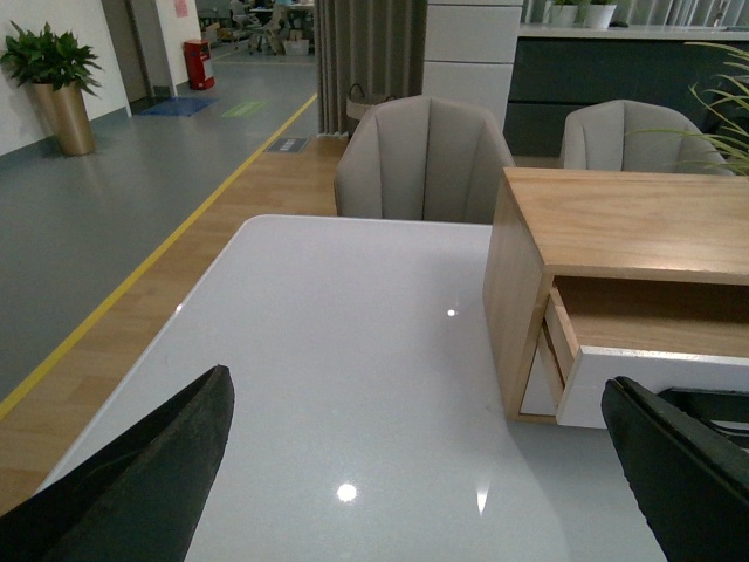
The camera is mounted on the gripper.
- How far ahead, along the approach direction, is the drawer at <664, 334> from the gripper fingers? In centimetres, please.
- The drawer at <664, 334> is 28.6 centimetres ahead.
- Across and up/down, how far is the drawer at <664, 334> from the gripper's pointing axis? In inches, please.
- Move the gripper 10.7 inches right and 7.6 inches down.
